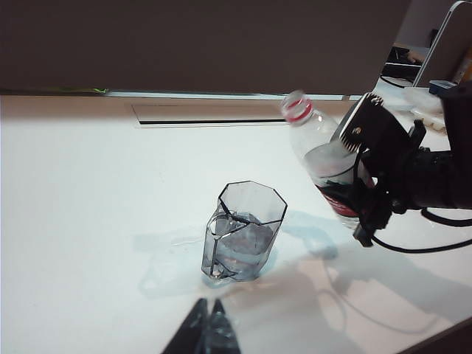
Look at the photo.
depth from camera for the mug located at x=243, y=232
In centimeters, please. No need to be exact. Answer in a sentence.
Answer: From where the picture was taken, the mug located at x=243, y=232 is about 35 centimeters away.
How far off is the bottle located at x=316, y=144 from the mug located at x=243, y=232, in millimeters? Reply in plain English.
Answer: Straight-line distance, the mug located at x=243, y=232 to the bottle located at x=316, y=144: 123 millimeters.
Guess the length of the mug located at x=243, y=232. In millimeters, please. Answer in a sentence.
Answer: Taking its longest dimension, the mug located at x=243, y=232 measures about 123 millimeters.
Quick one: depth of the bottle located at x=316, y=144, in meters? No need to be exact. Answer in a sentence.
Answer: In this image, the depth of the bottle located at x=316, y=144 is roughly 0.36 meters.
